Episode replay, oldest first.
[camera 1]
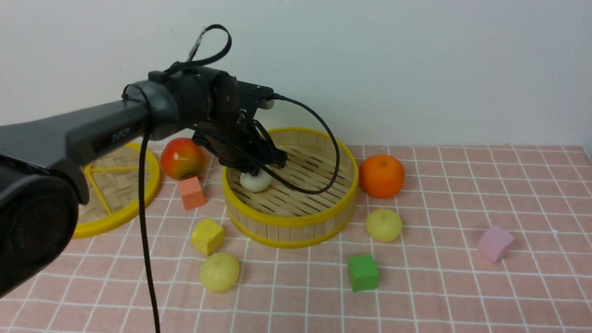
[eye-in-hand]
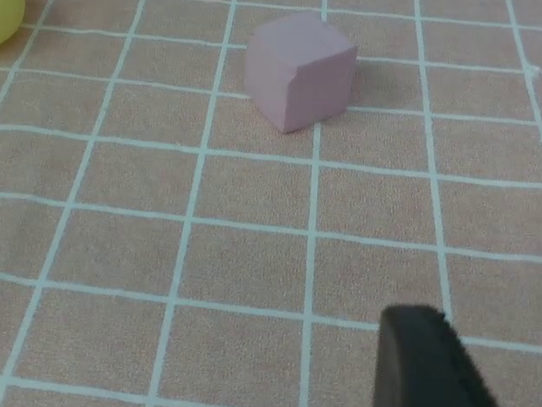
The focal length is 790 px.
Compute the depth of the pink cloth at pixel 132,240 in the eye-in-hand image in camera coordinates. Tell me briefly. It's 12.0 inches away.
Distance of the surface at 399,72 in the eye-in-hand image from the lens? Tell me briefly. Estimated at 15.6 inches.
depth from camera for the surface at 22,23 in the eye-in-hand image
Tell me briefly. That's 15.8 inches.
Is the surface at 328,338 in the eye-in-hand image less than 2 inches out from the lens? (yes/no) No
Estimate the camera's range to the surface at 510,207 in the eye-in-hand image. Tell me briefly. 13.3 inches.
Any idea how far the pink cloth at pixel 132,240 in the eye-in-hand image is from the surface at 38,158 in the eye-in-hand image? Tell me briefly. Roughly 2.5 inches in a straight line.
